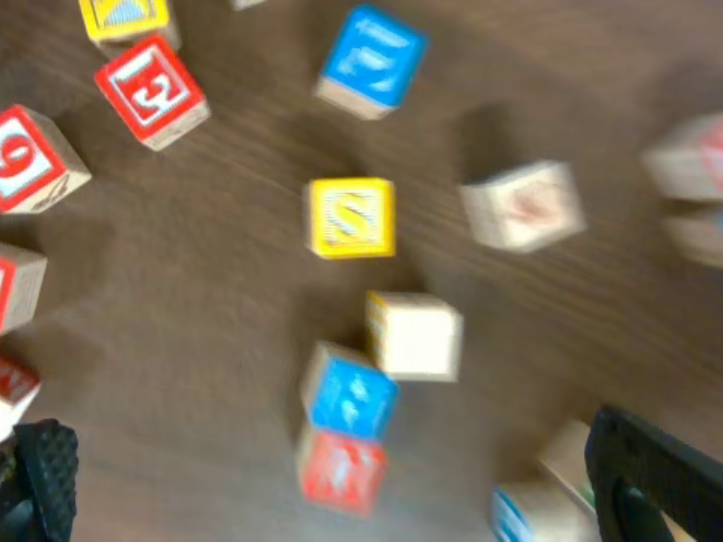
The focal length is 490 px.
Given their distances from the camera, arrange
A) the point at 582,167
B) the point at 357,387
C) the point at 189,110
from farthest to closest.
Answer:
1. the point at 582,167
2. the point at 357,387
3. the point at 189,110

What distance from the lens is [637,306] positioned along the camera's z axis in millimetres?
265

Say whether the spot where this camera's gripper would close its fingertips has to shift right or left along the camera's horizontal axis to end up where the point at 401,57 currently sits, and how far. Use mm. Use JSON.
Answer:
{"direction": "right", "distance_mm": 25}

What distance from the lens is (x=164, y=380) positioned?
22.0 centimetres

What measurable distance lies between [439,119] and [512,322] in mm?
106

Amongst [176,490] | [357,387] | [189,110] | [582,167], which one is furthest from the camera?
[582,167]

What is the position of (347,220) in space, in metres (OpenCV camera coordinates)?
(-0.006, -0.020, 0.197)

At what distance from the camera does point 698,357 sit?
0.276 metres

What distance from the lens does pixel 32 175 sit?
0.172 metres

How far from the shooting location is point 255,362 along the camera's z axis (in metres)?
0.228

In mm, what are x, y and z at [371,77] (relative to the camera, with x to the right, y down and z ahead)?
(3, -76, 192)

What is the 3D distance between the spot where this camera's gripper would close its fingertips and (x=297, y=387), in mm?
142

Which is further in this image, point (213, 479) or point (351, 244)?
point (213, 479)

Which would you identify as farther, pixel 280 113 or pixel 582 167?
pixel 582 167

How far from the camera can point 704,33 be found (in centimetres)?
25.4

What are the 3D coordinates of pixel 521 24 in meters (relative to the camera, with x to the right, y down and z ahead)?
(0.074, -0.115, 0.235)

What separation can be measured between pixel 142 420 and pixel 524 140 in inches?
8.86

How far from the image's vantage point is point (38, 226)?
20.1 cm

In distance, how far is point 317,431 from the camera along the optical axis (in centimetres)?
21.2

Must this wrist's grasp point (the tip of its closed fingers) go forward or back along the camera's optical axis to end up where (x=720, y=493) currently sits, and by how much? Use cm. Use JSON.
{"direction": "back", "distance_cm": 2.7}

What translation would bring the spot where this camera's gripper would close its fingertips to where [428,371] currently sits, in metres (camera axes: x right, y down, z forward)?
(0.038, 0.009, 0.118)

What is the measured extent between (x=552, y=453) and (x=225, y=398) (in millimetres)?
172

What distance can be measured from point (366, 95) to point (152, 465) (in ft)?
0.634

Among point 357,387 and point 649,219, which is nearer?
point 357,387

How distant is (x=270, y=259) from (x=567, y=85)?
16.5cm

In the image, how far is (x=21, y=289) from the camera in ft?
0.607

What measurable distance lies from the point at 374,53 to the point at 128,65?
9.3 centimetres
